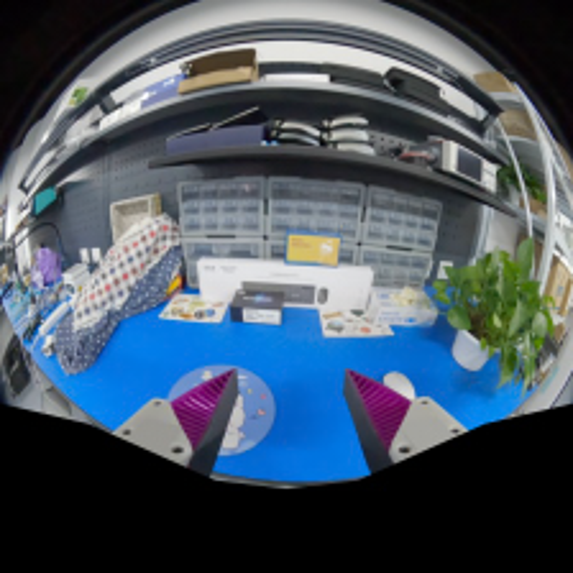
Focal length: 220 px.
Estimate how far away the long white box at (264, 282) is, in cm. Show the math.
Actual span ≈ 52.9 cm
Edge pixels: (199, 278), (370, 289)
Span in pixels = √((370 − 199)² + (289 − 278)²) = 171 px
Depth = focal length × actual span / span in pixels = 220 × 52.9 / 171 = 68.1 cm
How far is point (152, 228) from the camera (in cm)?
63.5
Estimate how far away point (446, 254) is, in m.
0.805
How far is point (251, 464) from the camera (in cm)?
26.7
